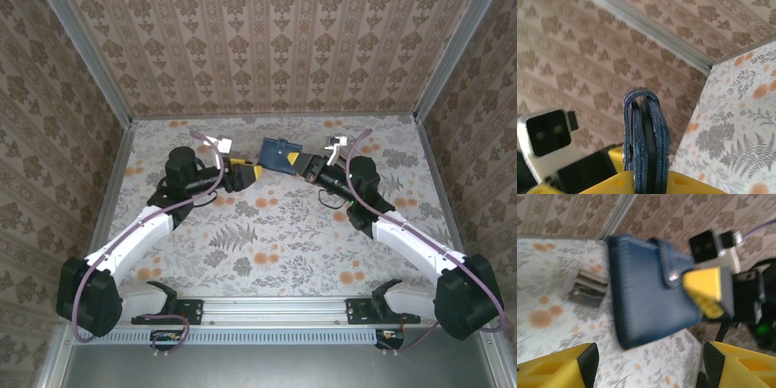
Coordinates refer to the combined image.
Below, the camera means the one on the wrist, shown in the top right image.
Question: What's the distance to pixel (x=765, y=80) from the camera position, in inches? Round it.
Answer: I'd estimate 21 in.

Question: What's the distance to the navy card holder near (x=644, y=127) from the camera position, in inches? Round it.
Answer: I'd estimate 3 in.

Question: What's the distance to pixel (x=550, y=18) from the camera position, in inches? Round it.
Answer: I'd estimate 29 in.

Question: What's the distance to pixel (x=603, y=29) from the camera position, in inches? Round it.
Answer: I'd estimate 31 in.

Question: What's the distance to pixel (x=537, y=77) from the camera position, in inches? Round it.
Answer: I'd estimate 28 in.

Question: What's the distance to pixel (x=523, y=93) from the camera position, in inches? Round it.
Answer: I'd estimate 27 in.

